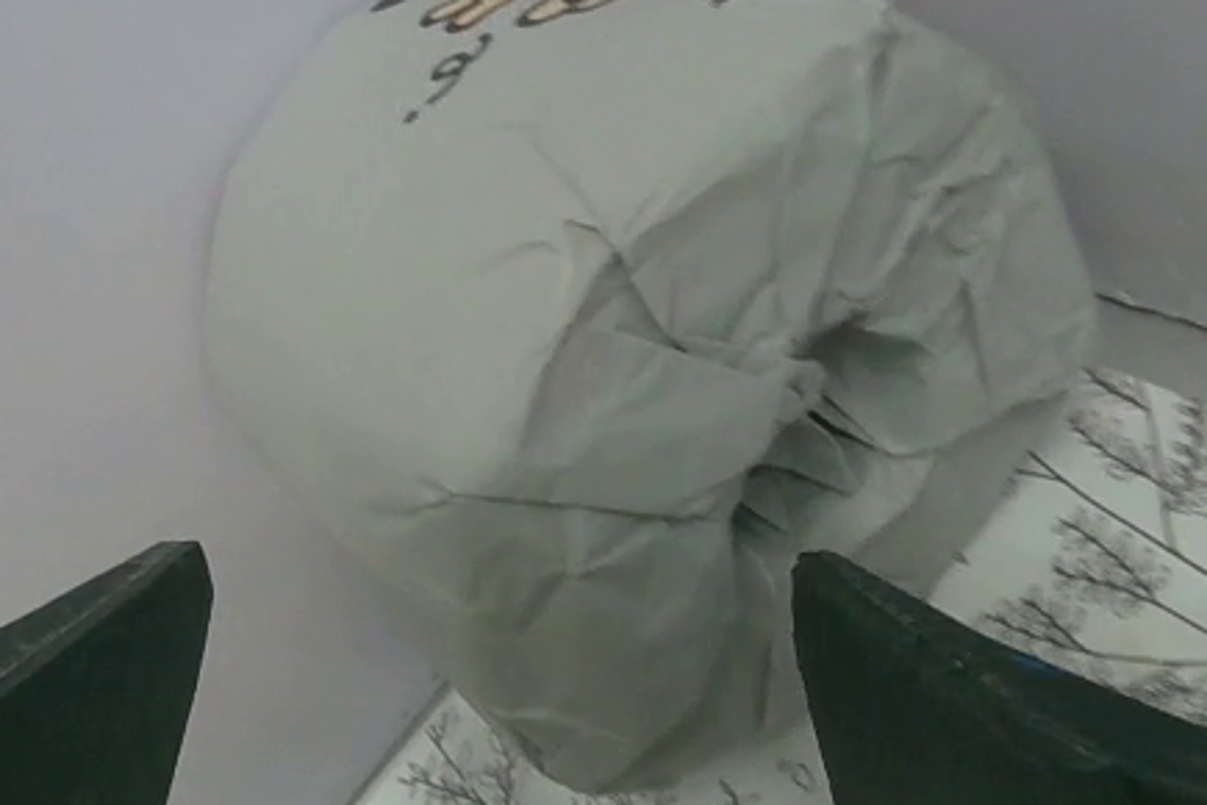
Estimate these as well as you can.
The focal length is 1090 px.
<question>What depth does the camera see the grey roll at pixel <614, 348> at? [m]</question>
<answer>The depth of the grey roll at pixel <614, 348> is 0.121 m.</answer>
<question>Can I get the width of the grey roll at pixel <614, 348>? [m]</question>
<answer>The estimated width of the grey roll at pixel <614, 348> is 0.094 m.</answer>
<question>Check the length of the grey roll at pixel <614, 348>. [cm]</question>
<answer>The estimate for the length of the grey roll at pixel <614, 348> is 13.7 cm.</answer>
